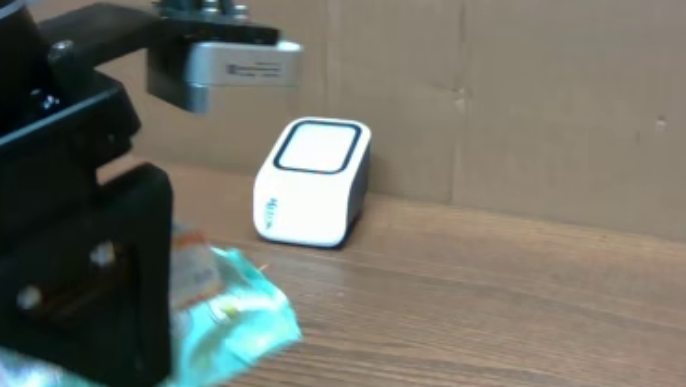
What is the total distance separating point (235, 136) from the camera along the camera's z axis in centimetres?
75.0

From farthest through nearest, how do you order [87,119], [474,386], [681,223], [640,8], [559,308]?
[681,223], [640,8], [559,308], [474,386], [87,119]

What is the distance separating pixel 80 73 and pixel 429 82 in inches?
18.96

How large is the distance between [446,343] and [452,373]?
3.4 cm

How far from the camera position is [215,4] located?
0.731 feet

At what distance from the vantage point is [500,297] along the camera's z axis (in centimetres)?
48.0

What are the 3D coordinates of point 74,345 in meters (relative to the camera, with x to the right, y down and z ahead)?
(-0.079, 0.045, 0.184)

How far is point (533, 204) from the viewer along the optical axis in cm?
62.0

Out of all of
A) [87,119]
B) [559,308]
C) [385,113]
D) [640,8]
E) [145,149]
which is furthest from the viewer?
[145,149]

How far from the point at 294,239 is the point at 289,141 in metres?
0.101

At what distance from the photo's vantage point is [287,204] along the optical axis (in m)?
0.556

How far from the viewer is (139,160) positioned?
82.3 cm

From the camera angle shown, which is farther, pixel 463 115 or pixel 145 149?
pixel 145 149

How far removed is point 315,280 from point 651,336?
10.64 inches

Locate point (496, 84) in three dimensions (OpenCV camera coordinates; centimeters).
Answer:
(15.5, -10.9, 59.5)

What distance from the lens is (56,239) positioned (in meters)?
0.172

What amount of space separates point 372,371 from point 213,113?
44.9 centimetres

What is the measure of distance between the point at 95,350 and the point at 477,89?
491 mm

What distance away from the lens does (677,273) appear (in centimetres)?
51.0

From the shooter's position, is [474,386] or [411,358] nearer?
[474,386]

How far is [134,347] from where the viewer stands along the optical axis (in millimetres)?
196

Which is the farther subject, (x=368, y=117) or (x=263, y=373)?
(x=368, y=117)

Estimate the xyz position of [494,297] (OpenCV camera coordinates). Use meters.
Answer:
(0.125, 0.085, 0.480)
